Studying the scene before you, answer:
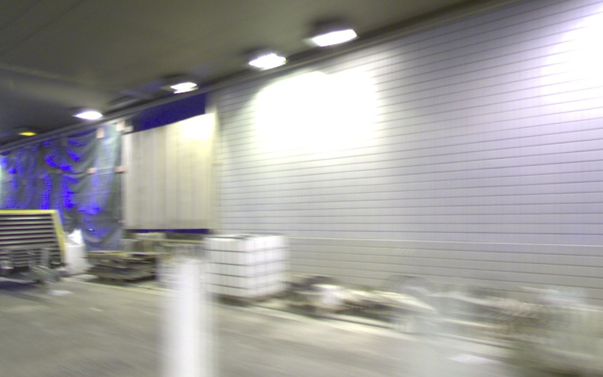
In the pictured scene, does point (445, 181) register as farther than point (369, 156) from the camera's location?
No

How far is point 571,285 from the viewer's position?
5.24m

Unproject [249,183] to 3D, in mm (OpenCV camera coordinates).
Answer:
(-1066, -91, 10077)

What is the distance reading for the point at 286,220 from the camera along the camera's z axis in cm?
931

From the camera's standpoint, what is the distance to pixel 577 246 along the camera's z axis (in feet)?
19.0

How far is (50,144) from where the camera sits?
54.2 ft

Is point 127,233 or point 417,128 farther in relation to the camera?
point 127,233

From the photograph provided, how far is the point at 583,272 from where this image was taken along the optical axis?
5.69 metres

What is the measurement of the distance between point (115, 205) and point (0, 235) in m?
3.74

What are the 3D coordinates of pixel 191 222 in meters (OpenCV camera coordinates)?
(-2.52, 0.76, 11.21)

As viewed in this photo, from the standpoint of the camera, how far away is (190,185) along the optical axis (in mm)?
11315

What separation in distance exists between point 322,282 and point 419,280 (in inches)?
63.5

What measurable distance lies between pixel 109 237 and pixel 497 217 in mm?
10779

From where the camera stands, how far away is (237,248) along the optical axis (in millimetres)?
8250

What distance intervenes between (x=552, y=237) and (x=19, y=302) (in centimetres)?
893

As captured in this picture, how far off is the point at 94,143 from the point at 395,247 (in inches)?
416

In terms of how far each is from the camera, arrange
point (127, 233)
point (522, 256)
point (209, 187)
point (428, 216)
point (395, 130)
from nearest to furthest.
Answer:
point (522, 256) < point (428, 216) < point (395, 130) < point (209, 187) < point (127, 233)

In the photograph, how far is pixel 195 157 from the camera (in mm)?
11170

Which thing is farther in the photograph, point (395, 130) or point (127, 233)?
point (127, 233)

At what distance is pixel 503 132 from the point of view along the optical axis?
259 inches

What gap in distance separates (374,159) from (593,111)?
126 inches

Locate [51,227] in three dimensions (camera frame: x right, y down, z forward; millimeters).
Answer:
(-5478, 838, 10817)

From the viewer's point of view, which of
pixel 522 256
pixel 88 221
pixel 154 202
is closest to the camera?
pixel 522 256
